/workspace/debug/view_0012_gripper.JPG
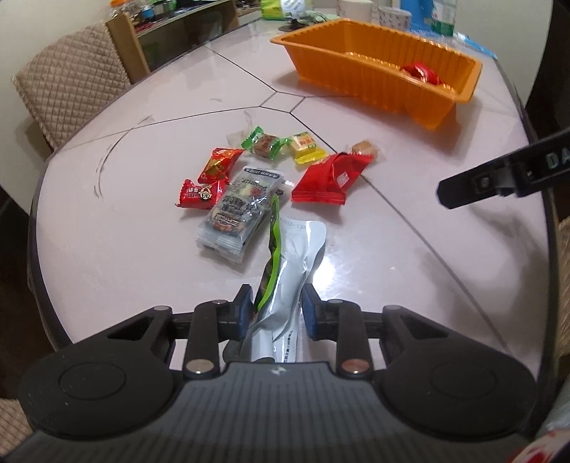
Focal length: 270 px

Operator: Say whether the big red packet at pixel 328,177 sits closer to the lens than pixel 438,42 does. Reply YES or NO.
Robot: YES
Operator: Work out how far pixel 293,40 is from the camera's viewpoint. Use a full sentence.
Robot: The camera is separated from pixel 293,40 by 32.5 cm.
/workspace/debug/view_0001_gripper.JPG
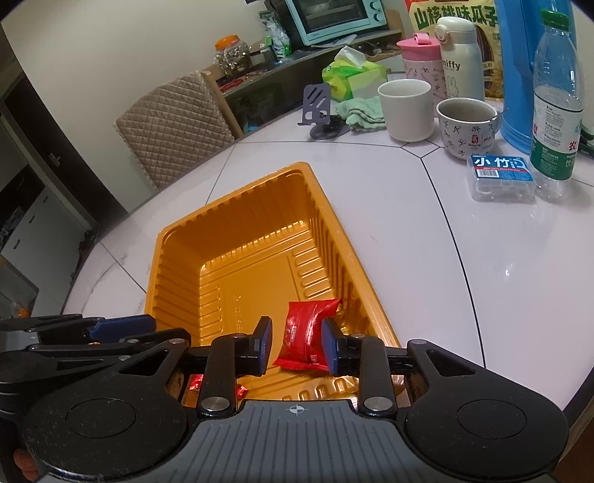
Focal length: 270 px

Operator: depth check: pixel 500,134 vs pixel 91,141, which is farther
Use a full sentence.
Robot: For pixel 500,134 versus pixel 91,141, the deeper object is pixel 91,141.
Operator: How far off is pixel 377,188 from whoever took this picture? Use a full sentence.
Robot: From where the picture was taken, pixel 377,188 is about 34.7 cm away.
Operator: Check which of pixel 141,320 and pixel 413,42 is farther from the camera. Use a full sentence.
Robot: Measured from the camera, the farther of pixel 141,320 and pixel 413,42 is pixel 413,42.
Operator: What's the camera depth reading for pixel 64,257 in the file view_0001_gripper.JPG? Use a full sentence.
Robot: Looking through the camera, pixel 64,257 in the file view_0001_gripper.JPG is about 203.3 cm away.
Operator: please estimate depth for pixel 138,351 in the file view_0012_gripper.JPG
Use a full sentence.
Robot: The distance between the camera and pixel 138,351 in the file view_0012_gripper.JPG comes out to 6.1 cm.
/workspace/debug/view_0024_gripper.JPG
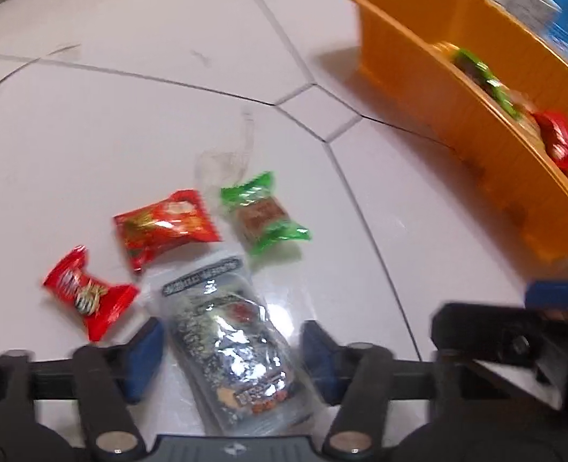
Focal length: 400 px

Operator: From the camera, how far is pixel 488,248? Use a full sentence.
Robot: From the lens, pixel 488,248 is about 23.5 cm away.
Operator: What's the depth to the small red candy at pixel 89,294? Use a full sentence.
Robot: From the look of it, the small red candy at pixel 89,294 is 15.6 cm from the camera.
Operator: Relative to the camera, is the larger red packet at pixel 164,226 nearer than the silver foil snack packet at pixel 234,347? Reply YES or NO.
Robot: NO
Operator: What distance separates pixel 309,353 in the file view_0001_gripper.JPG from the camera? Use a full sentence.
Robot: Pixel 309,353 in the file view_0001_gripper.JPG is at a depth of 21.7 cm.
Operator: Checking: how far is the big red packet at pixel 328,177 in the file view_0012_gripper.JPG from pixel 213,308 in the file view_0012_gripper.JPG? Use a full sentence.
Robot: The 3D distance between the big red packet at pixel 328,177 in the file view_0012_gripper.JPG and pixel 213,308 in the file view_0012_gripper.JPG comes to 13.9 cm.
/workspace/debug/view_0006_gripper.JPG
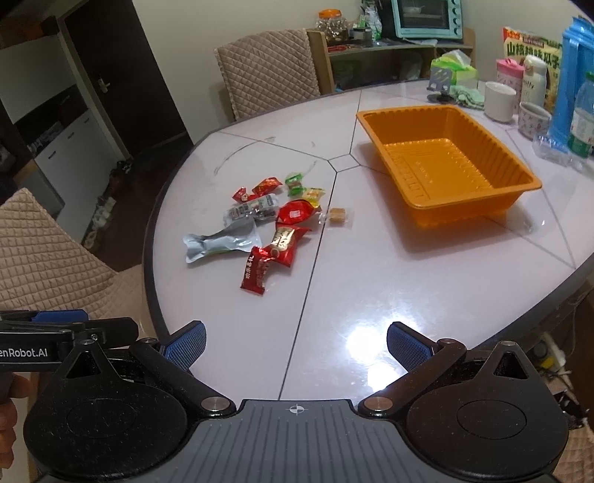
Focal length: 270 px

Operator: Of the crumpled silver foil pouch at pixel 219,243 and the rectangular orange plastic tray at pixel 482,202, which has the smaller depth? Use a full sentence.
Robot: Between the crumpled silver foil pouch at pixel 219,243 and the rectangular orange plastic tray at pixel 482,202, the lens is nearest to the rectangular orange plastic tray.
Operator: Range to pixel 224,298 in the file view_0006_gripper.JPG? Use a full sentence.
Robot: From the lens, pixel 224,298 in the file view_0006_gripper.JPG is about 34.1 cm away.
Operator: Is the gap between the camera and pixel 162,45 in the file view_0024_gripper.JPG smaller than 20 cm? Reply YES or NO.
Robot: NO
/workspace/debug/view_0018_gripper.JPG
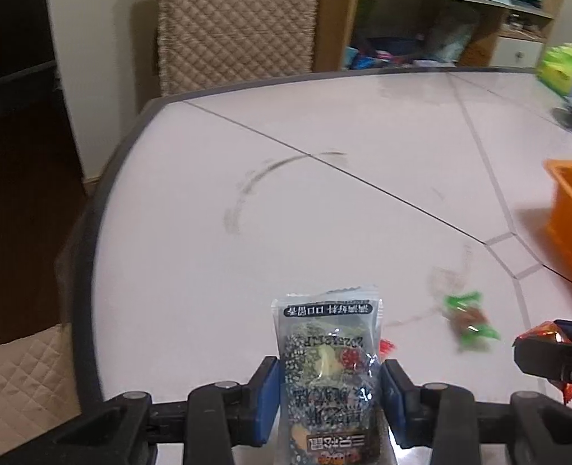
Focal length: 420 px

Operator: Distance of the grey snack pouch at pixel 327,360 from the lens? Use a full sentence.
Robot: Looking through the camera, the grey snack pouch at pixel 327,360 is about 14.6 cm away.
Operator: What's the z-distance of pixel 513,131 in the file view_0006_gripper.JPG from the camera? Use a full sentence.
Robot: Relative to the camera, pixel 513,131 in the file view_0006_gripper.JPG sits at a depth of 45.3 cm.
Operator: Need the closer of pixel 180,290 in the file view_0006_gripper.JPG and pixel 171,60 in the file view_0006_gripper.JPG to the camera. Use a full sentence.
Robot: The nearer to the camera, of pixel 180,290 in the file view_0006_gripper.JPG and pixel 171,60 in the file view_0006_gripper.JPG, is pixel 180,290 in the file view_0006_gripper.JPG.
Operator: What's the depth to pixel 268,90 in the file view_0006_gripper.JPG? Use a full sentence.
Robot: The distance between the camera and pixel 268,90 in the file view_0006_gripper.JPG comes out to 114.8 cm.
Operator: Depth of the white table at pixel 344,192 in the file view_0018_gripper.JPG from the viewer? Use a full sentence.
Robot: The estimated depth of the white table at pixel 344,192 in the file view_0018_gripper.JPG from the camera is 39.7 cm.
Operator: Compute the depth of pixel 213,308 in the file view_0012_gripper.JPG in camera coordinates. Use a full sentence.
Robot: From the lens, pixel 213,308 in the file view_0012_gripper.JPG is about 9.7 cm away.
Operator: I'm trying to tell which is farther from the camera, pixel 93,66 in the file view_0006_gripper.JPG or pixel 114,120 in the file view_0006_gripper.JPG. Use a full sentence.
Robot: Comparing pixel 93,66 in the file view_0006_gripper.JPG with pixel 114,120 in the file view_0006_gripper.JPG, the object at greater depth is pixel 114,120 in the file view_0006_gripper.JPG.
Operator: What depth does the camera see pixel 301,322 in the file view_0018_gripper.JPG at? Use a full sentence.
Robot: Pixel 301,322 in the file view_0018_gripper.JPG is at a depth of 15.6 cm.
